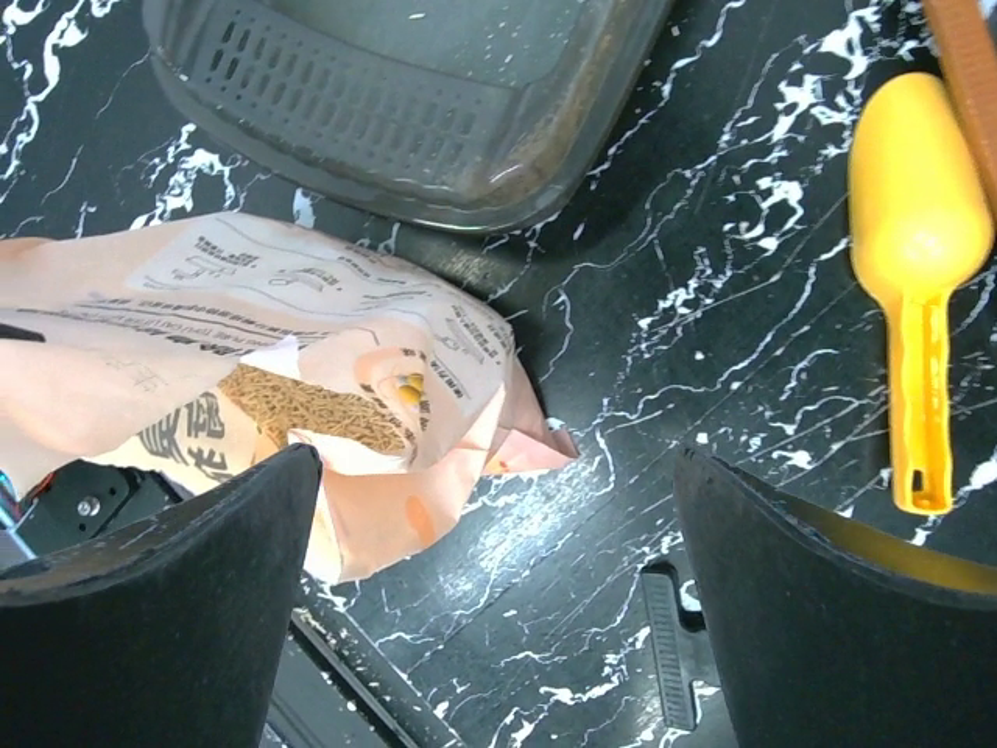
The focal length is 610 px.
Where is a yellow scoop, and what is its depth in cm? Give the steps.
Pixel: (923, 226)
Edges: (913, 73), (937, 514)
Apparent span = sqrt((937 - 913)^2 + (514 - 73)^2) = 442 px
True span: about 23.1 cm
Depth = focal length * true span / apparent span = 610 * 23.1 / 442 = 31.9 cm
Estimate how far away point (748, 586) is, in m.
0.105
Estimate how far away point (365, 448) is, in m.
0.194
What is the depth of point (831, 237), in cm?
33.9
